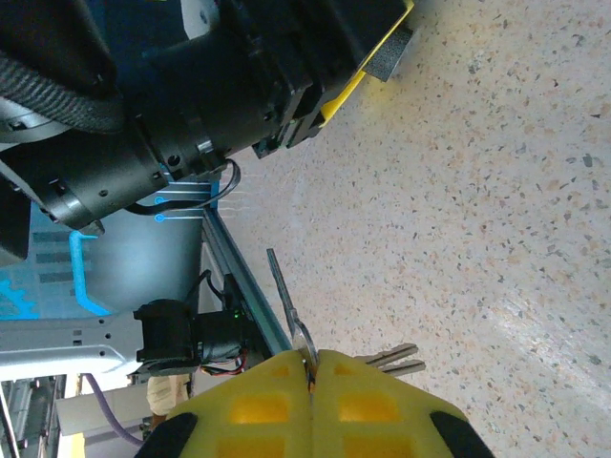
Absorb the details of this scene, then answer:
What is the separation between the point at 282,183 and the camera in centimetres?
39.7

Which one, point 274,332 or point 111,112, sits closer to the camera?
point 111,112

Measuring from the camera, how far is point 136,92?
0.152 metres

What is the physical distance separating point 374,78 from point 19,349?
0.411 meters

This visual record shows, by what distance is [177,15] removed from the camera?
58.8 centimetres

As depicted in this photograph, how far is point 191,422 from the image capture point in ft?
0.199

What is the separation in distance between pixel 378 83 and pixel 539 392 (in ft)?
0.642

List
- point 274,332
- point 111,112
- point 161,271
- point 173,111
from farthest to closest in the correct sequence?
point 161,271 > point 274,332 > point 173,111 > point 111,112

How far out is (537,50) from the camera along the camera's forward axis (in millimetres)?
152

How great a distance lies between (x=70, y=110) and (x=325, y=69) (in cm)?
9.8

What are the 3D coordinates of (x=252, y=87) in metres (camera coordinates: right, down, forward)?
(-0.024, -0.064, 0.165)

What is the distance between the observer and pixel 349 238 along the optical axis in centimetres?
28.4

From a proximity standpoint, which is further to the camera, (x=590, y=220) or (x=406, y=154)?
(x=406, y=154)

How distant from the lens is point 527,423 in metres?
0.162

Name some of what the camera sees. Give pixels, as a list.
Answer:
- silvery key [287,297]

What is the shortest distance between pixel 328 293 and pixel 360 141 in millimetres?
128

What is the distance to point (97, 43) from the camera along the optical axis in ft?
0.399

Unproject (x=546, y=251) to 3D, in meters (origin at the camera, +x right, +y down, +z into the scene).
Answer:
(0.099, 0.008, 0.152)
